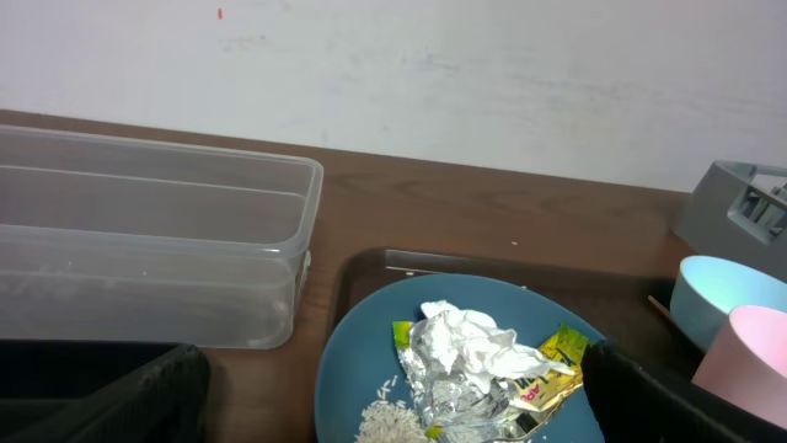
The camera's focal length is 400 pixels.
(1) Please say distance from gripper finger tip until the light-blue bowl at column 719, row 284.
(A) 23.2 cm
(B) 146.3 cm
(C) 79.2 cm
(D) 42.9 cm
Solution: (D) 42.9 cm
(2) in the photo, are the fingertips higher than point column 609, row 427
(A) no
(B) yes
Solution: (B) yes
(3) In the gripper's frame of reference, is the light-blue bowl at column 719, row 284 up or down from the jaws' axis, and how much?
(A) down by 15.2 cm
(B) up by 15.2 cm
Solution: (A) down by 15.2 cm
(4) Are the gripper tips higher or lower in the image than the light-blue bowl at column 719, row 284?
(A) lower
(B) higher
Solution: (A) lower
